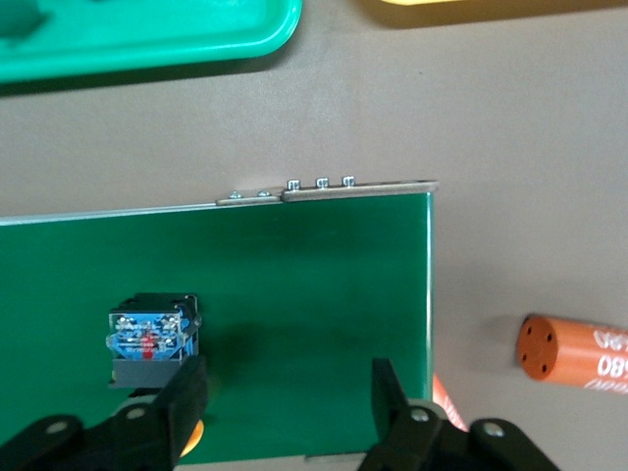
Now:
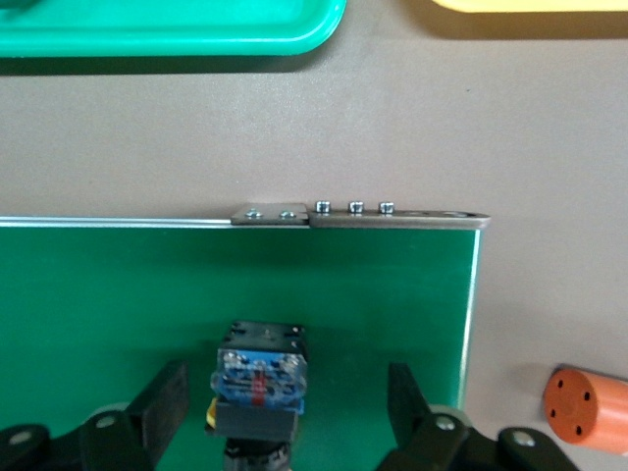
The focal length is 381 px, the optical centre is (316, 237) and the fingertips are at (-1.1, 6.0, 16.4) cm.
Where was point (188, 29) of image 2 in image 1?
[168, 42]
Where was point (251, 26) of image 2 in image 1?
[222, 34]
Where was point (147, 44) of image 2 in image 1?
[133, 58]
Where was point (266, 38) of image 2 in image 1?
[235, 43]
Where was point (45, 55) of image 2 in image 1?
[47, 76]
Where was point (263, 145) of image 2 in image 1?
[243, 138]
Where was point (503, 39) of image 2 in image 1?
[447, 24]
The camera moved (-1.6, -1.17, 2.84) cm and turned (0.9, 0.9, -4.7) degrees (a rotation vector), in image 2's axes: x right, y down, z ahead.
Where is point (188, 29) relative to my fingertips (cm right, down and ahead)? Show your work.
In image 1: (168, 42)
Lens distortion: small, but the shift is too small to rely on once the turn is undone
Estimated depth ~ 19.8 cm
Right of the camera = (x - centre x) * depth / focal length = (188 - 316) * 19.8 / 381 = -6.7 cm
Down from the camera = (y - centre y) * depth / focal length = (29 - 237) * 19.8 / 381 = -10.8 cm
Offset = (right, down, depth) - fingertips = (-6.7, -10.8, 19.8) - (-1.1, 6.0, 16.4) = (-5.6, -16.8, 3.4) cm
Between the fingers? no
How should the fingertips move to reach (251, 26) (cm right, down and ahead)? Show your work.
In image 1: (222, 34)
Lens distortion: small
Corrected for the turn = (222, 34) rotated by (-0.9, -0.9, 4.7) degrees = (233, 34)
Parallax in x = 233 - 251 = -18 px
Pixels from centre = 233 - 316 = -83 px
Depth = (focal length * move right - pixels from centre * move ahead) / parallax = (381 * (-1.6) - (-83) * 2.84) / (-18) = (-609.6 - (-235.72)) / (-18) = -373.88 / (-18) = 20.8 cm
Right of the camera = (x - centre x) * depth / focal length = (251 - 316) * 20.8 / 381 = -3.5 cm
Down from the camera = (y - centre y) * depth / focal length = (26 - 237) * 20.8 / 381 = -11.5 cm
Offset = (right, down, depth) - fingertips = (-3.5, -11.5, 20.8) - (-1.1, 6.0, 16.4) = (-2.4, -17.5, 4.4) cm
Between the fingers? no
